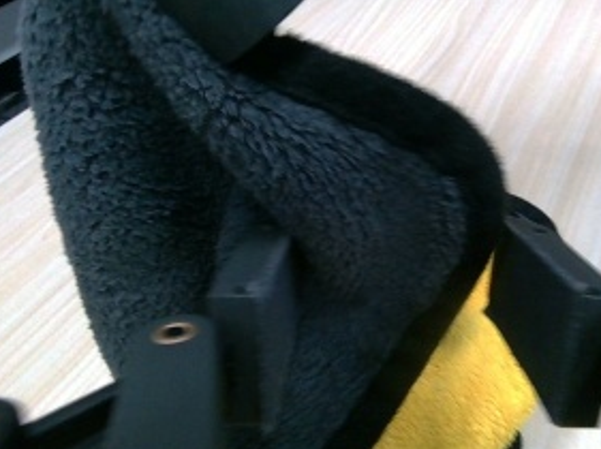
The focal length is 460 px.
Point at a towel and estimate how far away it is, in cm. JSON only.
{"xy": [140, 97], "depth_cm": 9.1}
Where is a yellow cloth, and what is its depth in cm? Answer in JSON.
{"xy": [467, 407], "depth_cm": 16.1}
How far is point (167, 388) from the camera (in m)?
0.055
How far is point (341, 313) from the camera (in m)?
0.109
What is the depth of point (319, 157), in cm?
9.0
